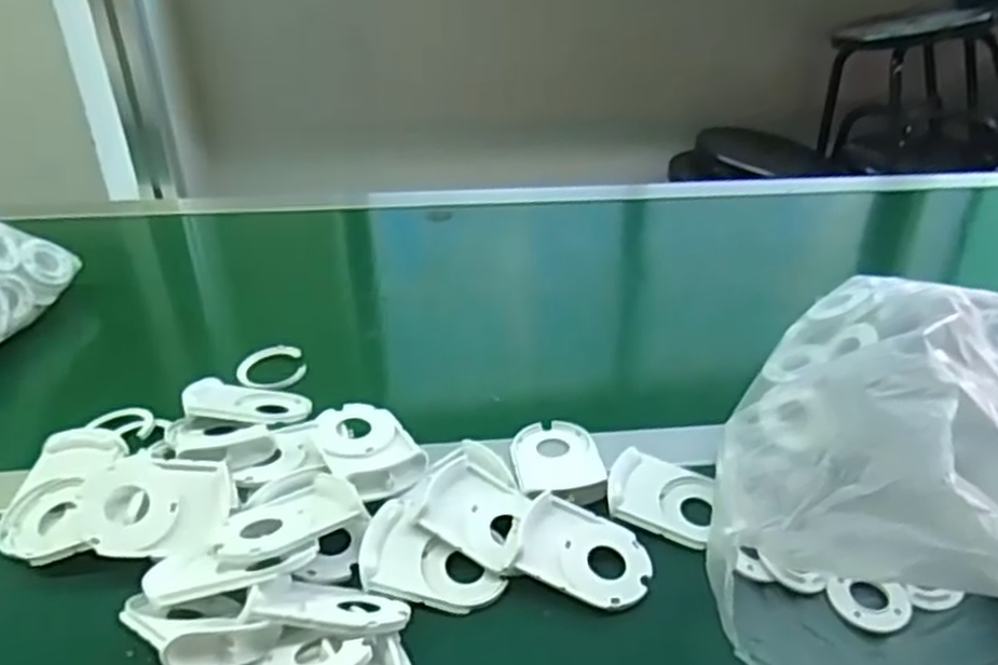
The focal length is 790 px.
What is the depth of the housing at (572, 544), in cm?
46.4
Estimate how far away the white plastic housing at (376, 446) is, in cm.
53.4
